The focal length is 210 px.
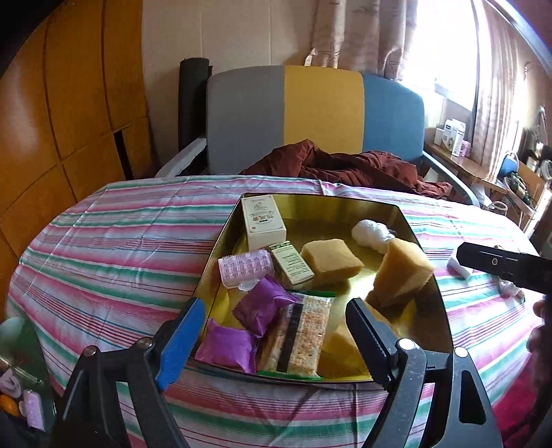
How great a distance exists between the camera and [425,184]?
57.2 cm

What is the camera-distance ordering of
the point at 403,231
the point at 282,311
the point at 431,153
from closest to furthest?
the point at 282,311, the point at 403,231, the point at 431,153

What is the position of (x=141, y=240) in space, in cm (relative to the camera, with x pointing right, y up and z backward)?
(-25.7, 0.2, -35.2)

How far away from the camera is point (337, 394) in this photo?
6.54 inches

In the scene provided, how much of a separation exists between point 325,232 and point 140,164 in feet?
4.026

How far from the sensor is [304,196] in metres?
0.347

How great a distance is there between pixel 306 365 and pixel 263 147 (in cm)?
94.5

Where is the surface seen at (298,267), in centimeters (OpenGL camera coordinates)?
(2.9, -3.2, -25.2)

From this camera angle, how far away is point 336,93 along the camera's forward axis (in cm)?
77.4

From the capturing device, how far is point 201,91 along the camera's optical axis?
85.0 centimetres

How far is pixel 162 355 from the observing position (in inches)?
2.52

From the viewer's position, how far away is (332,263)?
254mm

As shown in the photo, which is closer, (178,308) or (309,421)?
(309,421)

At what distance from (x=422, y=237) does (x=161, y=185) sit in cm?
64.6

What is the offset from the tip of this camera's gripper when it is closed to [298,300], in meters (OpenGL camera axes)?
(0.026, -0.030, -0.094)

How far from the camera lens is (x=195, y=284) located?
28.1 cm

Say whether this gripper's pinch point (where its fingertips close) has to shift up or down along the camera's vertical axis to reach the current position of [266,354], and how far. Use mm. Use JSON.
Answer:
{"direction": "down", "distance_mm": 75}

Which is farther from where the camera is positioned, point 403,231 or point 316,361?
point 403,231

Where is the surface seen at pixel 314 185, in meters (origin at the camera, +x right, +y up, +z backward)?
(0.094, 0.130, -0.480)

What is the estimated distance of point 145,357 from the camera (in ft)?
0.199

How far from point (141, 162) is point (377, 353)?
1.406 metres

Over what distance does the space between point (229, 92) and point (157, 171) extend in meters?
0.765

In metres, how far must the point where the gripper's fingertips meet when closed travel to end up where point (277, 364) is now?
0.092

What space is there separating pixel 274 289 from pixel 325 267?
7.1cm

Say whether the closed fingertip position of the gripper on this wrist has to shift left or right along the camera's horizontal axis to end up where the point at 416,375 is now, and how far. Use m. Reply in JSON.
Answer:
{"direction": "right", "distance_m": 0.049}

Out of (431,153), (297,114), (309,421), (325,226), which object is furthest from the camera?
(431,153)
